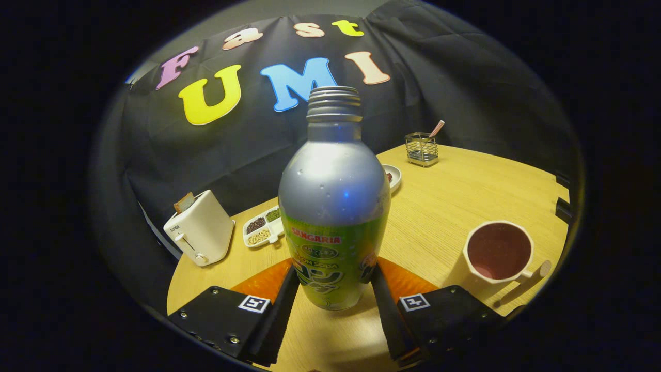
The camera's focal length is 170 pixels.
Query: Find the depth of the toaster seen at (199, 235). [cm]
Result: Roughly 27.2 cm.
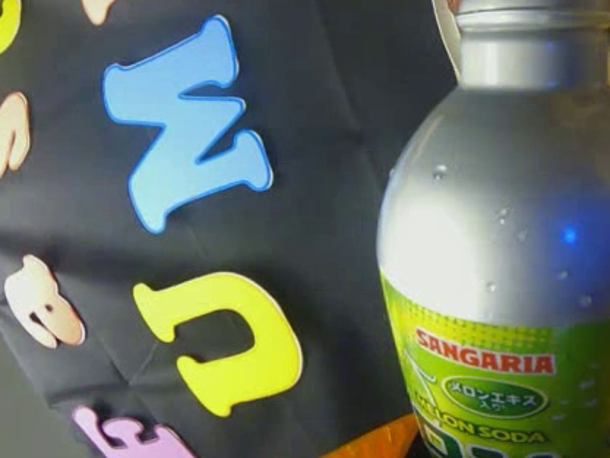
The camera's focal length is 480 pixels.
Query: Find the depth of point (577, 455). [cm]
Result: Roughly 7.9 cm.
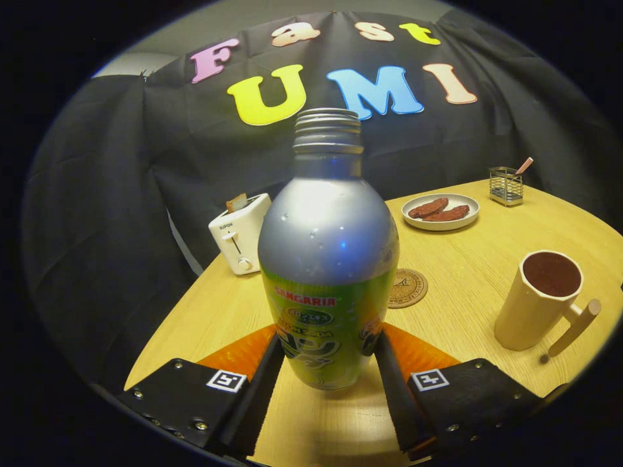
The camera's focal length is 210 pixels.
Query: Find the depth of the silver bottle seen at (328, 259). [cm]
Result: Roughly 7.1 cm.
